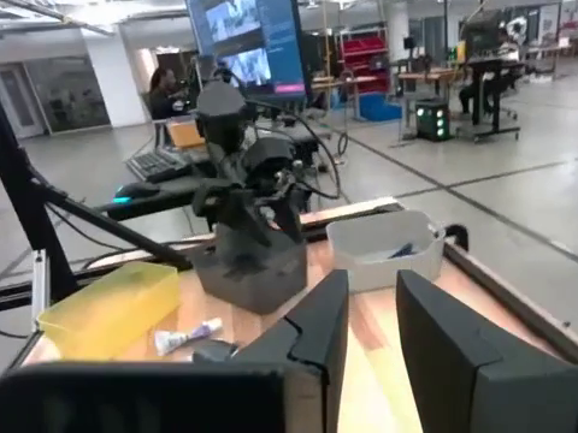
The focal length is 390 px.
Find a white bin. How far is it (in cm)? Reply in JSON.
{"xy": [367, 238], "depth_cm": 78.0}
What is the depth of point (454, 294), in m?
0.638
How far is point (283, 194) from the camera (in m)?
0.569
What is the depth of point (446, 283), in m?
0.670
